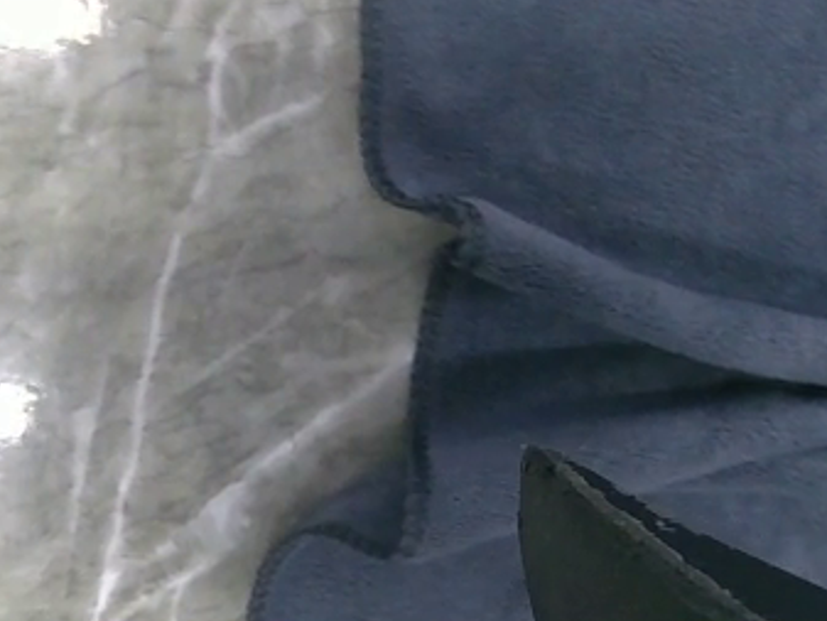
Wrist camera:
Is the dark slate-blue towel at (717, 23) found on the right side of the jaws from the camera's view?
yes
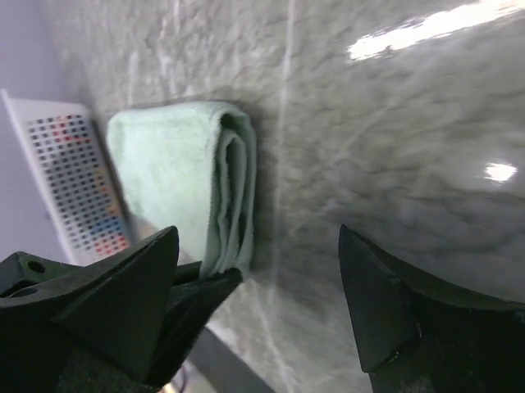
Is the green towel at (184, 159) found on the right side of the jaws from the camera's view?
no
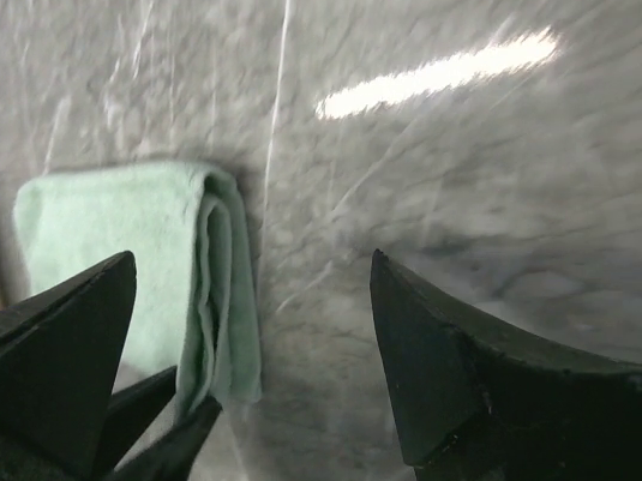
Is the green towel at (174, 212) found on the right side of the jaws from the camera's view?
no
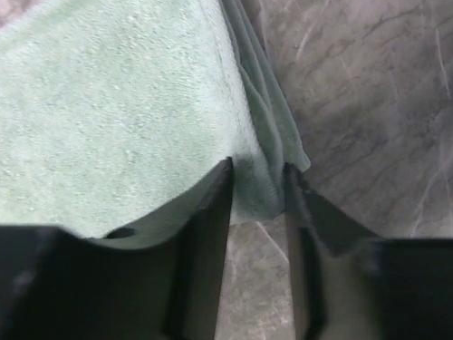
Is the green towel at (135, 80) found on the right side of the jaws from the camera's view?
no
